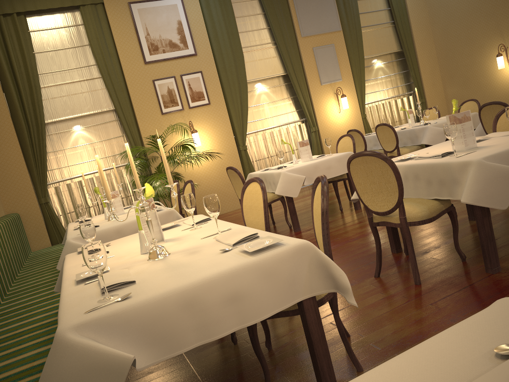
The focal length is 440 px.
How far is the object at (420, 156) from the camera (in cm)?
343.1
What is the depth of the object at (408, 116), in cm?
738.8
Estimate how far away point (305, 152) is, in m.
5.696
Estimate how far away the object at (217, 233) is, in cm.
246.6
